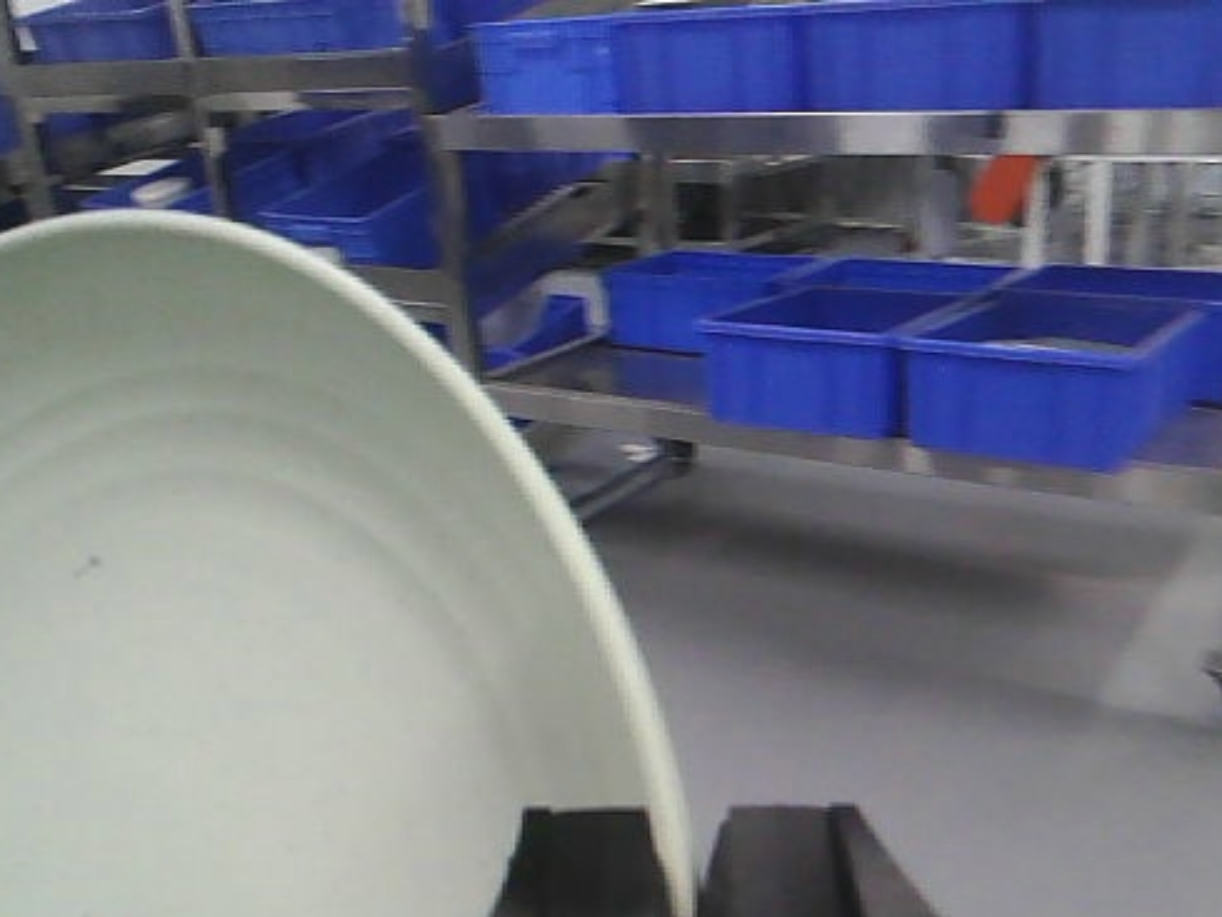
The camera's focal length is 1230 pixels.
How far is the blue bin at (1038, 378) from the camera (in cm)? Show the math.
Real span ≈ 41.9 cm
Edges: (906, 366), (1174, 391)
Span in the image = sqrt((1174 - 906)^2 + (391 - 366)^2) = 269 px
Depth = focal length * real span / span in the image = 1230 * 41.9 / 269 = 191.6 cm
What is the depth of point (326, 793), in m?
0.168
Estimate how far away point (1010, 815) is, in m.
1.744
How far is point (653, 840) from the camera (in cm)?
11.1
